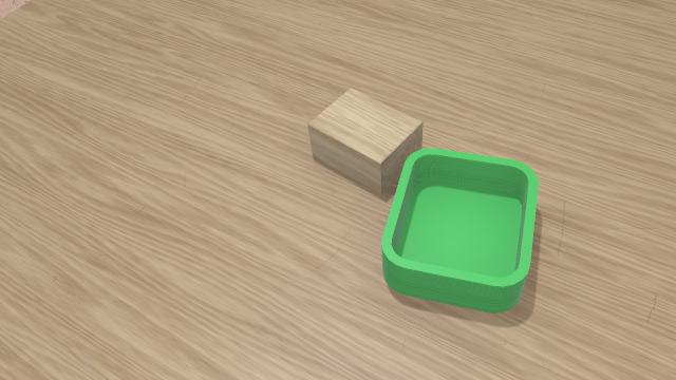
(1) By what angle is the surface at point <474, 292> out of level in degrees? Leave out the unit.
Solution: 90
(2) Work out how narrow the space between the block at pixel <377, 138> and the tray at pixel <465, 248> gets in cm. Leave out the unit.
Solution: 0.9
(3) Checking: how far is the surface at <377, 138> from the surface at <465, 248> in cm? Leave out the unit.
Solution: 8.9
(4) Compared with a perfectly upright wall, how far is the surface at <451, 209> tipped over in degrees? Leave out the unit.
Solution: 90
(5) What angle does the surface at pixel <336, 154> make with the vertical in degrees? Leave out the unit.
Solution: 0
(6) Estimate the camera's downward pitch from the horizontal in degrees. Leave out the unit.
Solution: 49
